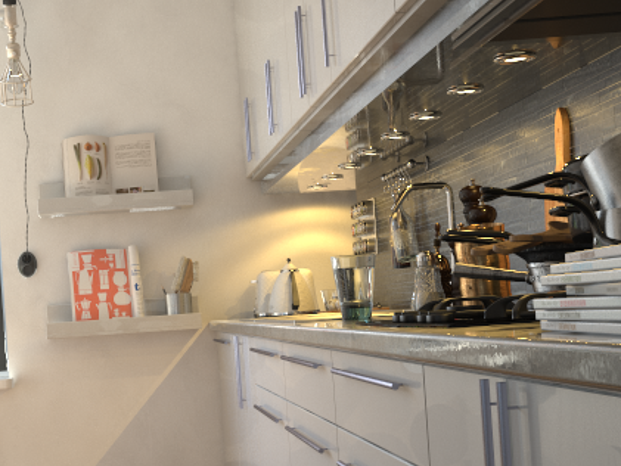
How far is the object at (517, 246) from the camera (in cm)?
215.2
